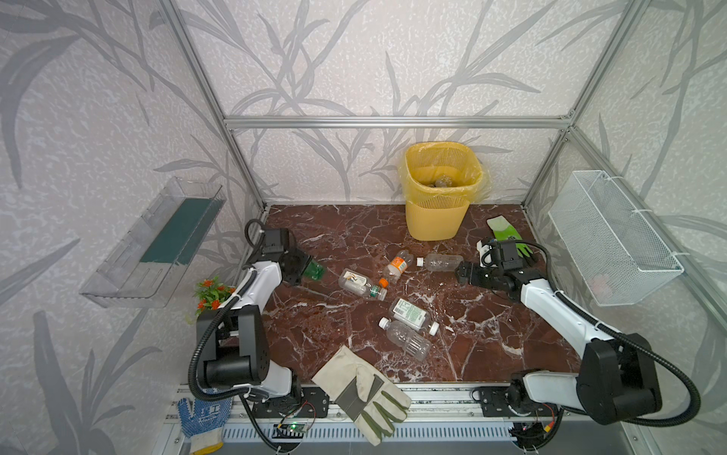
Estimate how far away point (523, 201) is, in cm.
127.1
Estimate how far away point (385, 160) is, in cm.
112.5
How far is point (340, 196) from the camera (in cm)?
126.0
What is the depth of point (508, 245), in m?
0.687
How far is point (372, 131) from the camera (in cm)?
102.1
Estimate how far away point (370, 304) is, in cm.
94.1
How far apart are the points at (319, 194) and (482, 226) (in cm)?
72.3
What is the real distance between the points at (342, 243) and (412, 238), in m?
0.281
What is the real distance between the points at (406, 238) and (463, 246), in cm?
22.3
